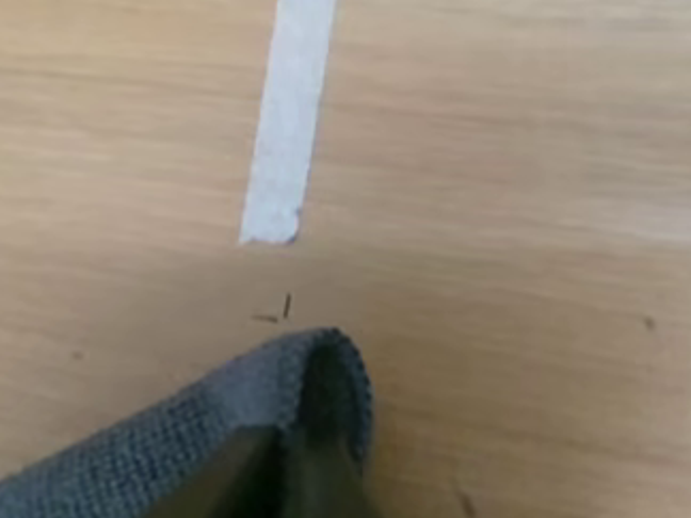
[request] Compute the depth difference, point (x=178, y=109) minus the desk at (x=640, y=67). Report lengths in inches. A rough figure will do. Spell it out.
[reply] one inch
[request] Please tell me the depth of point (x=214, y=154) as seen from the camera. Report lengths in inches. A rough figure will do. Spell it out.
[reply] six inches
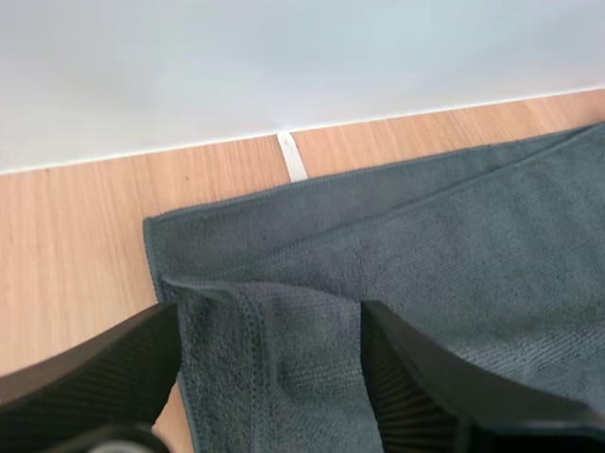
[request] Compute the depth difference, the towel at (x=397, y=256) minus point (x=188, y=57). Report lengths in inches. A rough figure will do. Spell it out.
[reply] three inches
[request] Please tell me the depth of point (x=433, y=41) as seen from the camera. Report lengths in inches. A rough figure will do. Spell it out.
[reply] seven inches
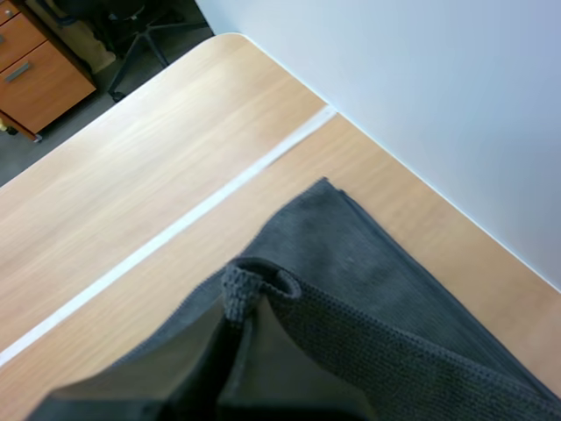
[request] Compute the depth difference, the towel at (x=367, y=290) minus point (x=485, y=327). Report lengths in inches. A rough figure will do. Spell it out.
[reply] one inch
[request] Please tell me the depth of point (x=32, y=316) as seen from the camera. Report lengths in inches. A rough figure will do. Spell it out.
[reply] eleven inches
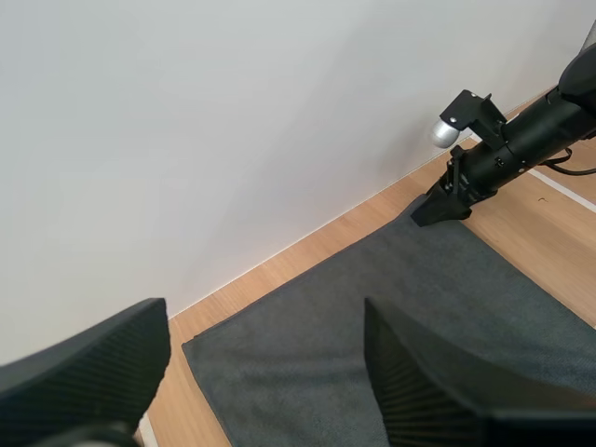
[request] Please tell me the depth of the towel at (x=382, y=270) as seen from the camera. Report lengths in inches. A rough figure will do. Spell it out.
[reply] eighteen inches
